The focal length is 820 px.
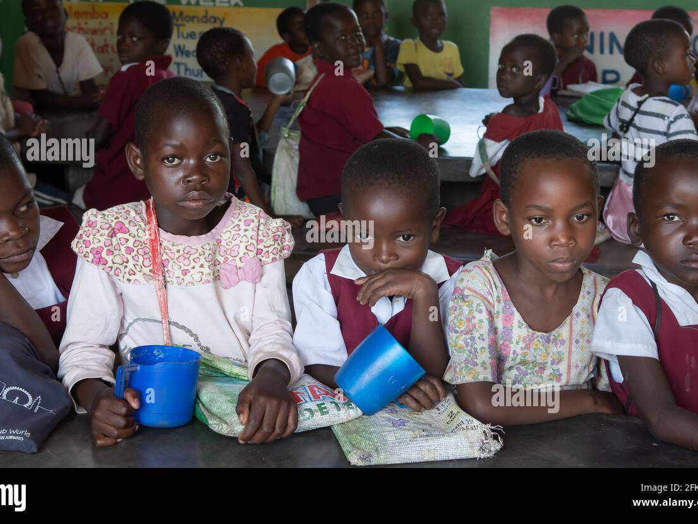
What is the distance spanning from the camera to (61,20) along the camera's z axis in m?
5.60

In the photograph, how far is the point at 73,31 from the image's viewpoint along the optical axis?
7203mm

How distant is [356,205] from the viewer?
2024mm

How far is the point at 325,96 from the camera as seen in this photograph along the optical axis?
12.4 ft

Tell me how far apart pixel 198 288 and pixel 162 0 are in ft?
19.2

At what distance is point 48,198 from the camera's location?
13.5ft

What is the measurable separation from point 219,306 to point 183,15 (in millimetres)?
5703

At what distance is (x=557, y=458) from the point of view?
5.62 ft

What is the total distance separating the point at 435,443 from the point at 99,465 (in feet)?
2.27

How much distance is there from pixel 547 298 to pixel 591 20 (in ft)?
20.7

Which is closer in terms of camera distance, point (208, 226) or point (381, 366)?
point (381, 366)

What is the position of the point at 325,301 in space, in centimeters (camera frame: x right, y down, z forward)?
(-6, 10, 206)

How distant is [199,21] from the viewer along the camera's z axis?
7185 millimetres

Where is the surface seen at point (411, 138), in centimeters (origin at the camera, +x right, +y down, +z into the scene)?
(33, -65, 427)

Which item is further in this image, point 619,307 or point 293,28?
point 293,28

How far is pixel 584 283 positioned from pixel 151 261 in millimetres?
1069

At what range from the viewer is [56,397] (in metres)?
1.78

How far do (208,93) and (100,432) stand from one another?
873mm

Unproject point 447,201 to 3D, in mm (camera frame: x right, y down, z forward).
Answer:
(501, -307, 4170)

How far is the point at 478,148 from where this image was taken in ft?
12.3

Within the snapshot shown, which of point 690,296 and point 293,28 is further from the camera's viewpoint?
point 293,28
